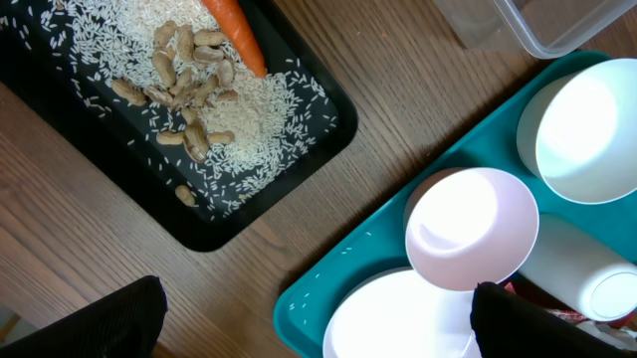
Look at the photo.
To line the gripper up with the teal tray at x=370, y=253, it needs to move 5 centimetres right.
The forward offset of the teal tray from the gripper's fingertips along the tool axis is 20 centimetres.
